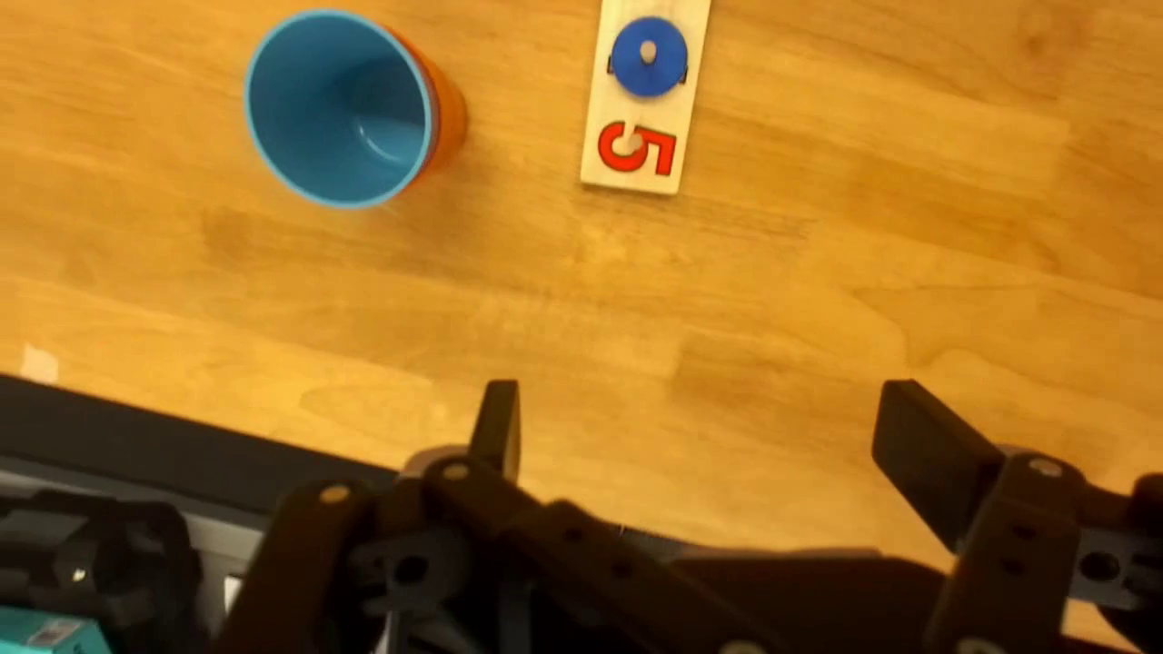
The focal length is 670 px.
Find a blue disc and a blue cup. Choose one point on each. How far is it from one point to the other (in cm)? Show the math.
Blue disc: pixel (637, 80), depth ≈ 34.0 cm
Blue cup: pixel (331, 108), depth ≈ 34.7 cm
Offset across the image ≈ 15.9 cm
Depth offset = 34.7 - 34.0 = 0.7 cm
Straight-line distance = √(offset across the image² + depth offset²) = √(15.9² + 0.7²) = 15.9 cm
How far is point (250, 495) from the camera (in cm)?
89.4
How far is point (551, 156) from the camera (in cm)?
37.5
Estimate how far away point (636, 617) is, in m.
0.074
